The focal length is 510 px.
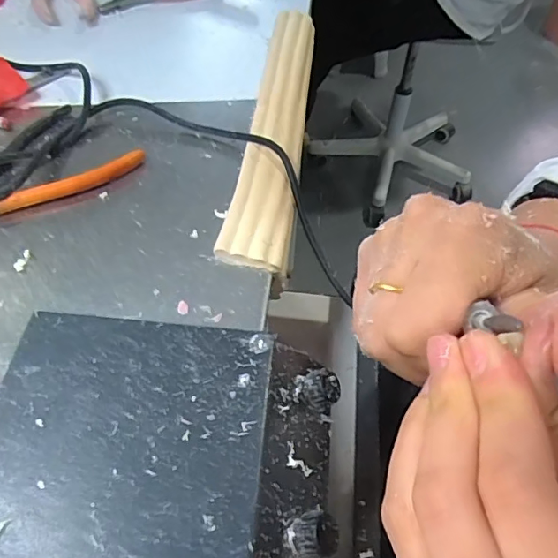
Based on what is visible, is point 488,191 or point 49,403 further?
point 488,191

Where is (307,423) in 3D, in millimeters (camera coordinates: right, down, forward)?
(11, 53, 184)

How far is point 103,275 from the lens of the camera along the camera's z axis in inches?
12.12

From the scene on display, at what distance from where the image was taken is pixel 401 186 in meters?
1.472

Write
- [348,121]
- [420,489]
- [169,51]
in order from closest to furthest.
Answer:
1. [420,489]
2. [169,51]
3. [348,121]

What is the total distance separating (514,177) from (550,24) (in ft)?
1.885

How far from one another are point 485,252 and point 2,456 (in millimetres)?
164

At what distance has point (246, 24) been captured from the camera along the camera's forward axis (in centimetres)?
49.8

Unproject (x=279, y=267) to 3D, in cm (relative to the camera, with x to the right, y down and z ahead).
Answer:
(0.0, -0.6, 31.6)

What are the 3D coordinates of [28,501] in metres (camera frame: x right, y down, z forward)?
(-0.074, 0.066, 0.149)

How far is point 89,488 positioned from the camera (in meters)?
0.152

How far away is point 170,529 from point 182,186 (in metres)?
0.253

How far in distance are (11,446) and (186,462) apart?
55 mm

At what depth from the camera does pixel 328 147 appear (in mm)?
1508

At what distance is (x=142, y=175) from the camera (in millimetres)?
360

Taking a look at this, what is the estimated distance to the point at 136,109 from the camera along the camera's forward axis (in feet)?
1.303

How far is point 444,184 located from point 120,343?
143.2 centimetres

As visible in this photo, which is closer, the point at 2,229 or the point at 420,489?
the point at 420,489

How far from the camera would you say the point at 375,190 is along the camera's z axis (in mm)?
1408

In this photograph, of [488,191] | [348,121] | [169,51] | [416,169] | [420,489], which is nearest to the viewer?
[420,489]

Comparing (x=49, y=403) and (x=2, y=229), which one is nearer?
(x=49, y=403)

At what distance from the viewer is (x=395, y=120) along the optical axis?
4.872 ft

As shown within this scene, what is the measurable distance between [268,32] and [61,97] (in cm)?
20.2
